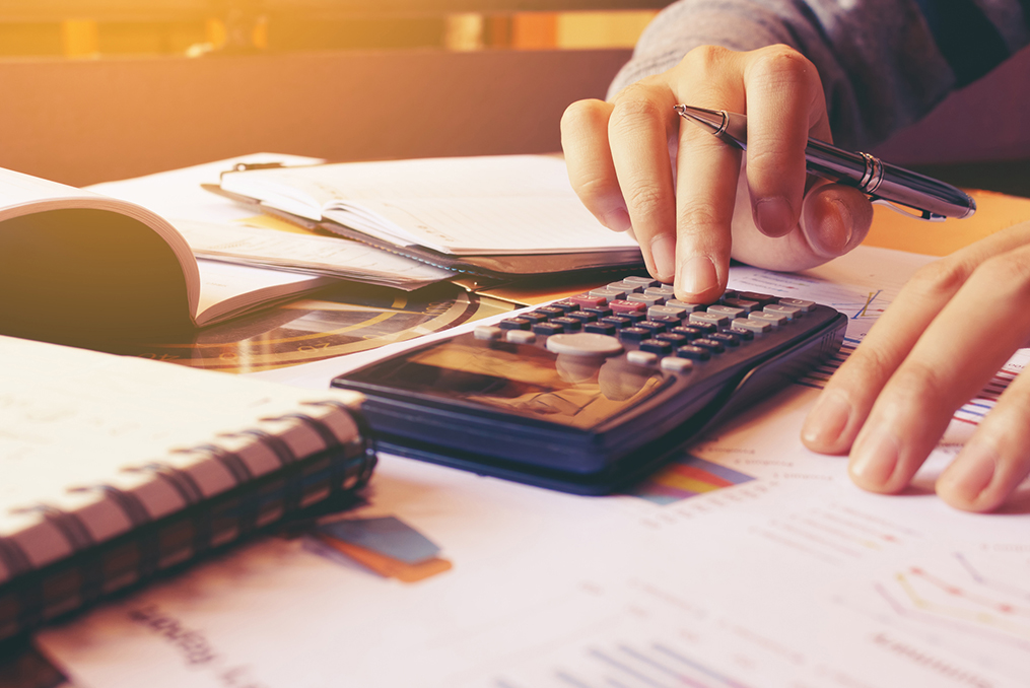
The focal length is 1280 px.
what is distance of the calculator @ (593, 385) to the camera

It's 31.8 cm away.

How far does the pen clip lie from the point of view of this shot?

Looks like 49.1 cm.

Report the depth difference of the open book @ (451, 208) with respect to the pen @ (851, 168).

The gap is 6.7 cm.

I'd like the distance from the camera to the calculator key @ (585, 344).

About 33.8 cm.

